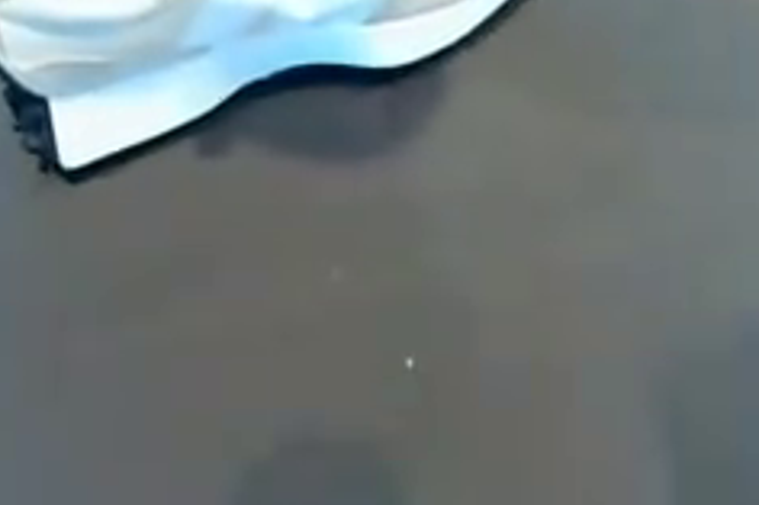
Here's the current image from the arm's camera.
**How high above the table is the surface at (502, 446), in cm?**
0.0

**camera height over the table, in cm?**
26.6

